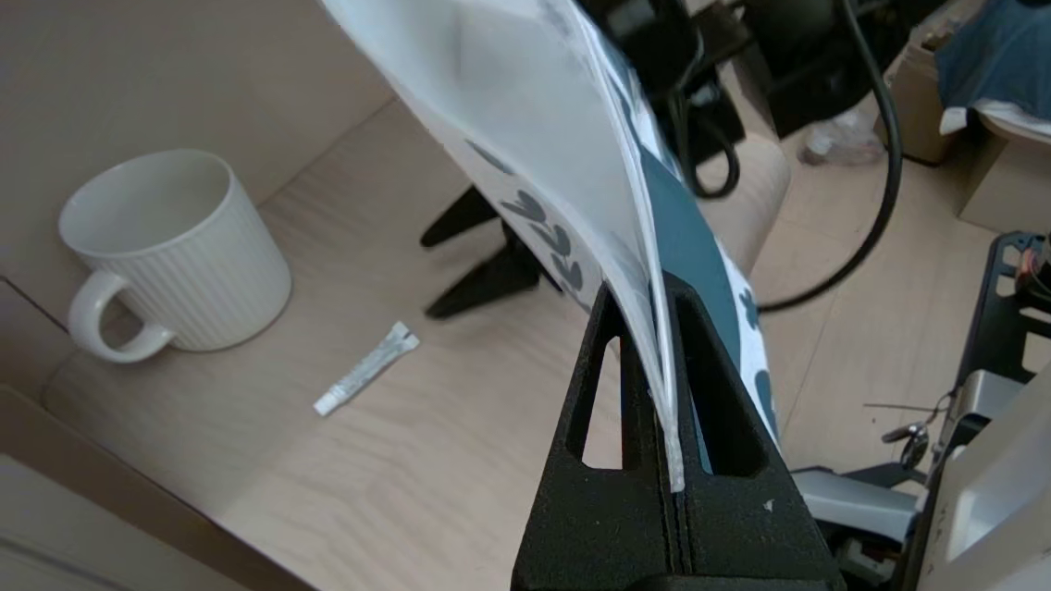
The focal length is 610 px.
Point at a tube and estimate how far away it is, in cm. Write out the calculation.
Position in the image: (365, 368)
Opposite edges: (322, 417), (410, 330)
Apparent size = √((410 - 322)² + (417 - 330)²) = 124 px
Real size ≈ 7.5 cm
Distance from the camera = focal length × real size / apparent size = 610 × 7.5 / 124 = 36.9 cm
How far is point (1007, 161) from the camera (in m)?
1.32
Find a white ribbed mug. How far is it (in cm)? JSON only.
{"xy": [177, 252], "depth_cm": 33.6}
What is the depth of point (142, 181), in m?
0.39
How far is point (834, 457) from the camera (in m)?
1.11
